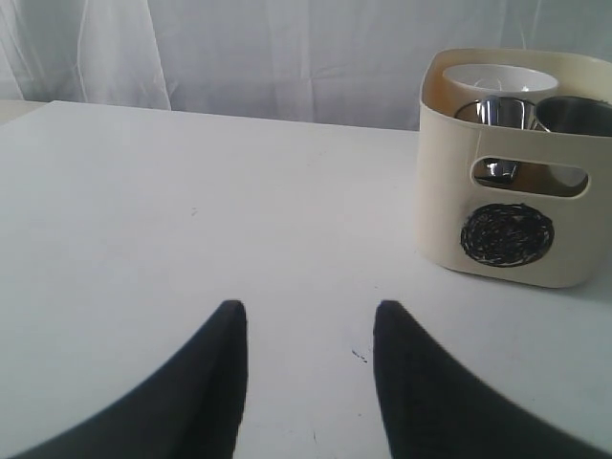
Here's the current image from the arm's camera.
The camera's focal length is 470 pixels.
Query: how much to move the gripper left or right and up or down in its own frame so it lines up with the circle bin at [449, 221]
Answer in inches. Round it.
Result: To center the circle bin at [449, 221] on the tool axis, the gripper moves 5 inches right and 3 inches down.
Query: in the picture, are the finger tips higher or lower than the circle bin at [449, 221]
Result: The finger tips are lower in the picture.
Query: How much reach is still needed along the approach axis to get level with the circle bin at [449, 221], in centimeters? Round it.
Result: Close to 26 centimeters.
